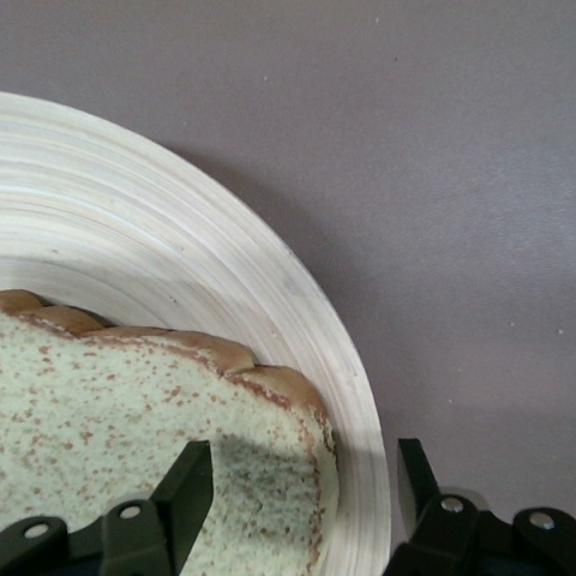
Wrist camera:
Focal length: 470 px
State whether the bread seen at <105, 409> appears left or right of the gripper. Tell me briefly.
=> Relative to my fingers, the bread seen at <105, 409> is on my left.
